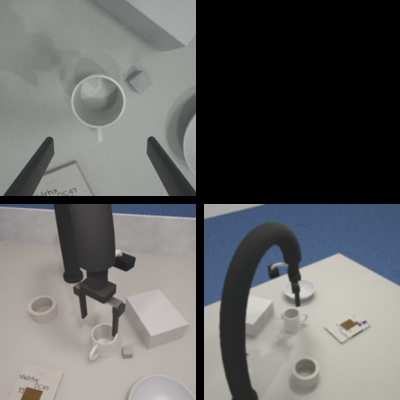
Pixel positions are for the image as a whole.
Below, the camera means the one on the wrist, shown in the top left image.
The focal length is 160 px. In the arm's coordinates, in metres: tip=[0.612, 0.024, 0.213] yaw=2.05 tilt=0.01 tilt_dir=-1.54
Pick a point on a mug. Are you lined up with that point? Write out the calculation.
Mug: at (98, 102)
Where the gripper would land: (100, 107)
Offset right in the image ≈ -0.004 m
Offset up in the image ≈ 0.010 m
Image right, in the arm's axes = (cos(yaw), sin(yaw)) = (cos(2.05), sin(2.05)) = (-0.461, 0.887)
Image up, in the arm's axes = (-sin(yaw), cos(yaw)) = (-0.887, -0.461)
Move = offset right · image right + offset up · image up = -0.004 · (-0.461, 0.887) + 0.010 · (-0.887, -0.461) = (-0.007, -0.008) m
Target = tip + move = (0.612, 0.024) + (-0.007, -0.008) = (0.605, 0.016) m
Distance to move = √((-0.007)² + (-0.008)²) = 0.011 m
Lined up (within 0.02 m)? 0.011 < 0.02, so yes
